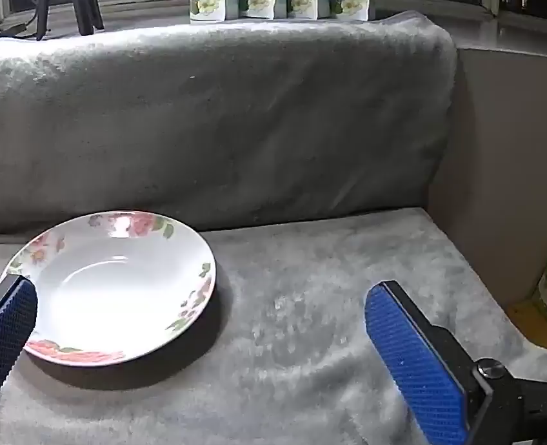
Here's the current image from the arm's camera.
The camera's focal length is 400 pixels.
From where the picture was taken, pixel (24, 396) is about 22.0cm away.
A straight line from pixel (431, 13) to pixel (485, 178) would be 88.0cm long.
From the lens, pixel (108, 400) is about 23.3cm away.
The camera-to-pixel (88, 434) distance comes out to 20.8cm.
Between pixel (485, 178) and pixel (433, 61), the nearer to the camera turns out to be pixel (433, 61).
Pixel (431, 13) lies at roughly 107.3cm from the camera.
